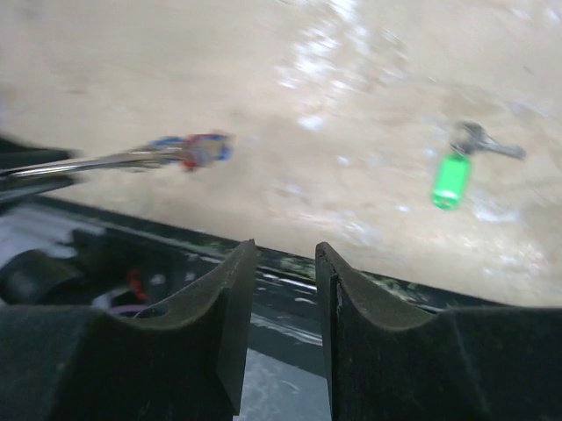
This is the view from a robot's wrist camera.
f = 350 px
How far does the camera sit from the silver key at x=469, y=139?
~27.7 cm.
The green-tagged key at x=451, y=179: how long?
~4.8 cm.
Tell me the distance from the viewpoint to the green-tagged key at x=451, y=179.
~28.7 cm.
